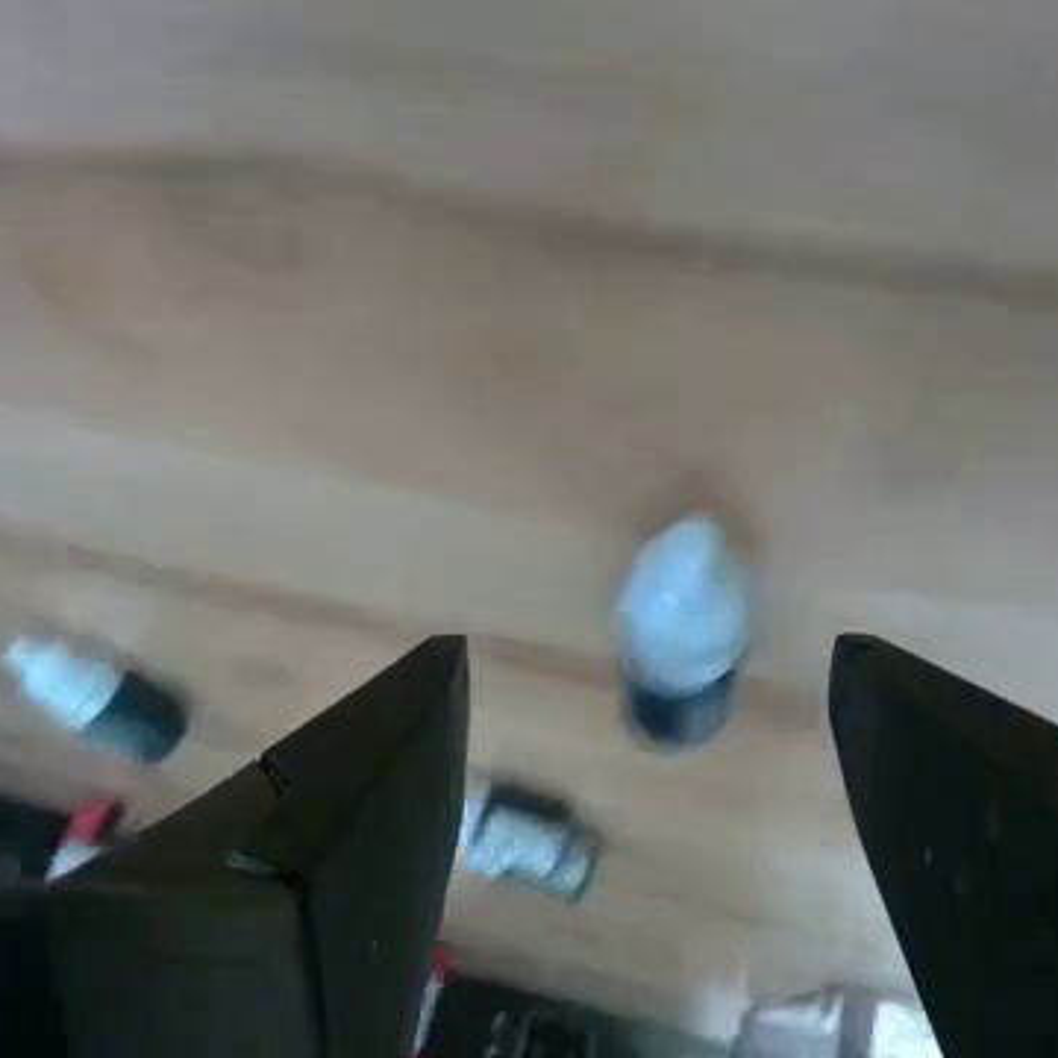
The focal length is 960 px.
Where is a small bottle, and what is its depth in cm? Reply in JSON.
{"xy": [98, 695], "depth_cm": 24.1}
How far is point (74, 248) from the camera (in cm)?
11.7
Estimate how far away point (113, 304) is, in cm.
12.4
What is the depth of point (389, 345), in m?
0.117
